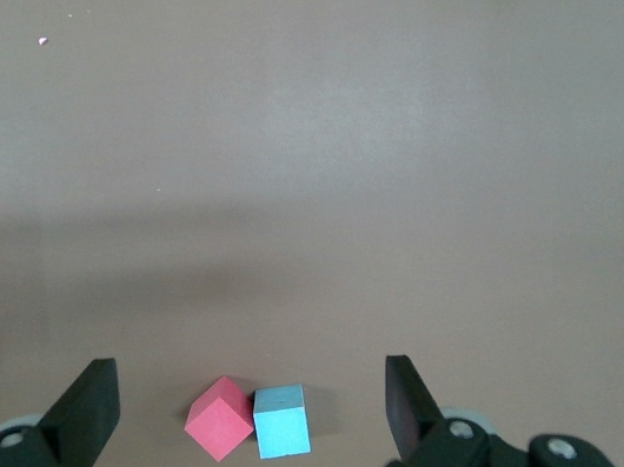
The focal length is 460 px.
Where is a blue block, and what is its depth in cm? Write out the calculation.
Pixel: (280, 422)
Edge pixels: (254, 425), (306, 418)
Apparent size = sqrt((306 - 254)^2 + (425 - 418)^2) = 52 px
Real size: about 6.4 cm
Distance = focal length * real size / apparent size = 460 * 6.4 / 52 = 56.6 cm
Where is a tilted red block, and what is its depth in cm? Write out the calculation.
Pixel: (219, 418)
Edge pixels: (197, 442), (245, 394)
Apparent size = sqrt((245 - 197)^2 + (442 - 394)^2) = 68 px
Real size: about 7.9 cm
Distance = focal length * real size / apparent size = 460 * 7.9 / 68 = 53.4 cm
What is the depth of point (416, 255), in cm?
58.8
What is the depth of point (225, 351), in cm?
59.2
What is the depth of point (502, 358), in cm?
60.1
